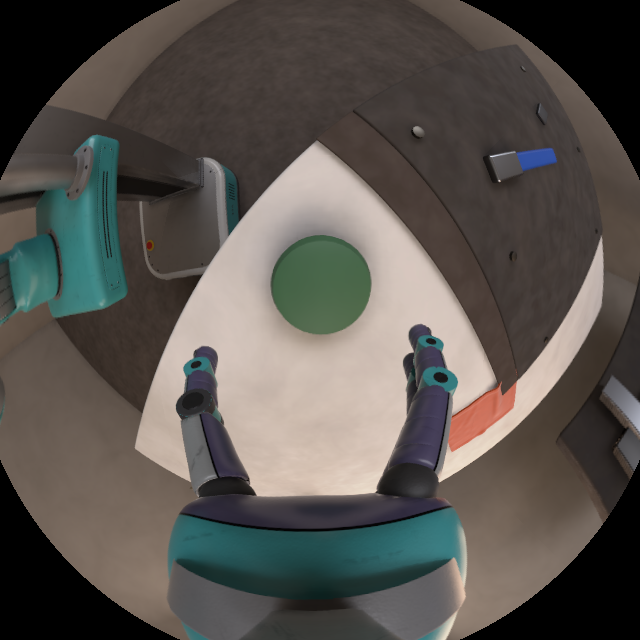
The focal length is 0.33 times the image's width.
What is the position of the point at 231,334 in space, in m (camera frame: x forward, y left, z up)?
(0.266, 0.119, -0.020)

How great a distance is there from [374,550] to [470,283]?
1.041ft

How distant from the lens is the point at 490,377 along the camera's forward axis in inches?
13.25

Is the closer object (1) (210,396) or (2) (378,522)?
(2) (378,522)

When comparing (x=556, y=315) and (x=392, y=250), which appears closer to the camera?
(x=392, y=250)

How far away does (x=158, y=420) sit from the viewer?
0.352m

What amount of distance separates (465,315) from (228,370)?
1.221ft

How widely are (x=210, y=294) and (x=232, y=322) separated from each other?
4.7 centimetres

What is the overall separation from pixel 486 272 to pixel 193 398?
35.2 centimetres

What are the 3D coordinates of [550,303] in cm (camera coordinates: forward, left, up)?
(26.2, -51.1, 3.7)

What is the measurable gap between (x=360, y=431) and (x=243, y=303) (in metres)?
0.316

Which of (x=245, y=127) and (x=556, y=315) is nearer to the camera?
(x=556, y=315)

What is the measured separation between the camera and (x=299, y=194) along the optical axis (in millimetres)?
200

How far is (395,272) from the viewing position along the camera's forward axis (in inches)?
9.50

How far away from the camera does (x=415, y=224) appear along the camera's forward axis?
0.694 feet

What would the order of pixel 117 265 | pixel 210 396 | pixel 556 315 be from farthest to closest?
pixel 556 315 → pixel 117 265 → pixel 210 396

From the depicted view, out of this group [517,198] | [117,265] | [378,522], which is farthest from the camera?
[117,265]

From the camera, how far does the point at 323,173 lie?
19.1cm

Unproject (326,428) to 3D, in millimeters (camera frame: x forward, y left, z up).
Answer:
(355, -12, -201)

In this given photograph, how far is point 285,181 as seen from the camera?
0.193 m

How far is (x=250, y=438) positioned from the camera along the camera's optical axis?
36.5 cm

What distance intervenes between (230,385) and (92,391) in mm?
2244

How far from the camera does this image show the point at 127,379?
1.242 metres
